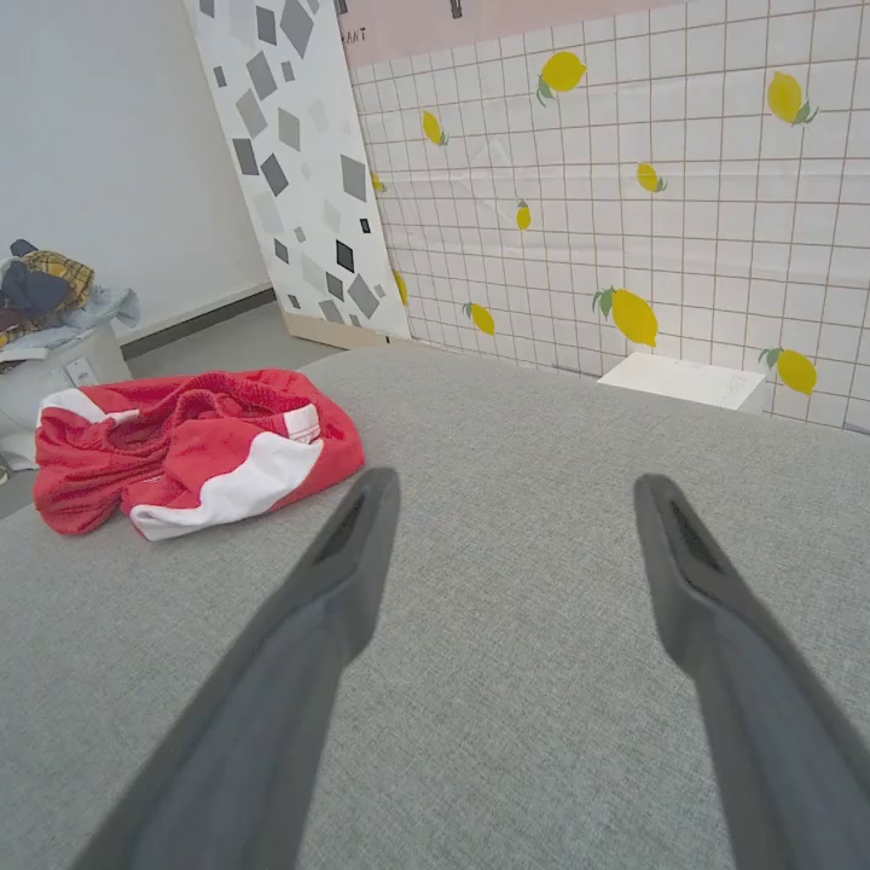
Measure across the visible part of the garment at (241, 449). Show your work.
Real size ≈ 20.4 cm
Edge pixels: (38, 472), (358, 436)
Apparent size = sqrt((358 - 38)^2 + (472 - 436)^2) = 322 px
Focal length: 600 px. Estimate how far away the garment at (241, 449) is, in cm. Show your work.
Distance = focal length * real size / apparent size = 600 * 20.4 / 322 = 38.0 cm
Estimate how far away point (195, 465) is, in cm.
35.1
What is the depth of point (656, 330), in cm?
94.4
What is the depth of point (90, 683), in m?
0.270
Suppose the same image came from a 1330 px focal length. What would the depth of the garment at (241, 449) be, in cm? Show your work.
Distance = focal length * real size / apparent size = 1330 * 20.4 / 322 = 84.3 cm
